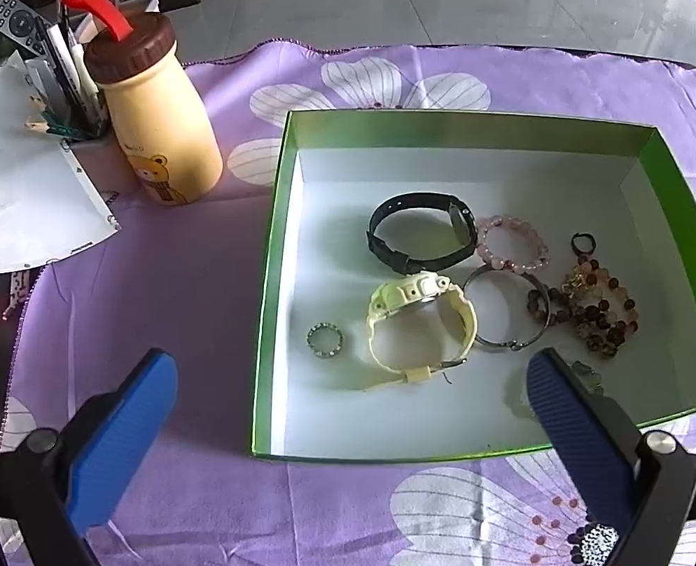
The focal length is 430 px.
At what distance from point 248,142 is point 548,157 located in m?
0.244

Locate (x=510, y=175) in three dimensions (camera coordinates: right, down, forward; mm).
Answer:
(125, -80, 305)

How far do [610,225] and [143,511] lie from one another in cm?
38.7

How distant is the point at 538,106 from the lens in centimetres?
36.1

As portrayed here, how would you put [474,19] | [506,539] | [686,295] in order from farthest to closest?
[474,19] → [686,295] → [506,539]

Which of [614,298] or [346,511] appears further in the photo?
[614,298]

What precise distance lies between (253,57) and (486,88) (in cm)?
23.5

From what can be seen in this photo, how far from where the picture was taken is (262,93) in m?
0.374

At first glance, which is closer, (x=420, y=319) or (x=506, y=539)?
(x=506, y=539)

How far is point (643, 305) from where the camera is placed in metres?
0.263

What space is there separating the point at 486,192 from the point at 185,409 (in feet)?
0.855

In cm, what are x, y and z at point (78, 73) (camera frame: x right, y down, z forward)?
(-21.8, -16.0, 26.4)

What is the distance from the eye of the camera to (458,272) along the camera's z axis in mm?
282

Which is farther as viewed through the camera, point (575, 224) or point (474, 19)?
point (474, 19)

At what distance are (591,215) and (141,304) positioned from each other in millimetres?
344

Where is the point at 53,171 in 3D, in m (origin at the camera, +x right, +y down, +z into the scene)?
(-0.223, -0.076, 0.262)

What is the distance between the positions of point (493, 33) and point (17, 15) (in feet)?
4.327

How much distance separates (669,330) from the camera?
0.817 ft

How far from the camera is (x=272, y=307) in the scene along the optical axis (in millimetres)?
216

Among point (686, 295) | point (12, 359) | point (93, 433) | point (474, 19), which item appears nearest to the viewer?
point (93, 433)

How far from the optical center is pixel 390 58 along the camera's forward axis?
0.389 metres

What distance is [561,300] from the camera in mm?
266

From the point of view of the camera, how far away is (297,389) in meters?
0.251
